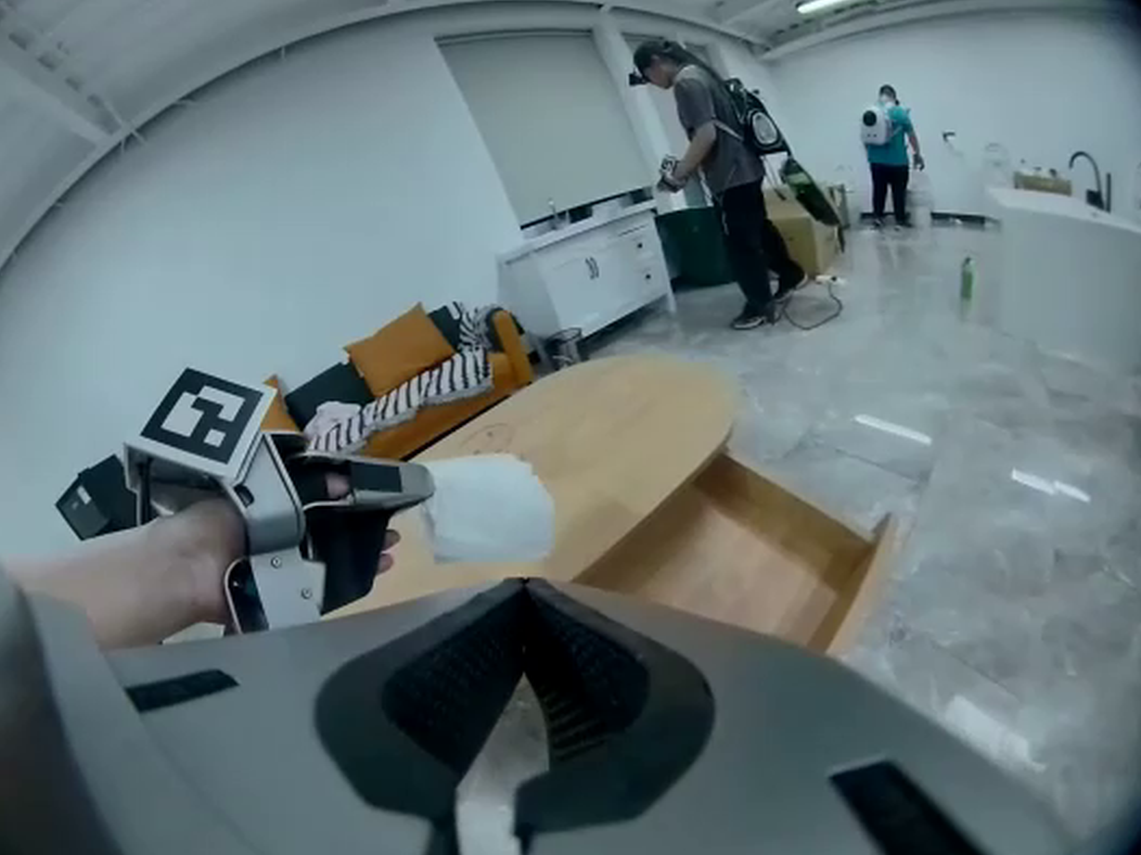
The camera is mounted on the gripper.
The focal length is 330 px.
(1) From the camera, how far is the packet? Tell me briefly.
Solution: The packet lies at roughly 0.243 m from the camera.
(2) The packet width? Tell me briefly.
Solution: Width-wise, the packet comes in at 0.099 m.
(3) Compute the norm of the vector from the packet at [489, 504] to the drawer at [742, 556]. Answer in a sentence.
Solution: The actual distance between the packet and the drawer is close to 0.360 m.
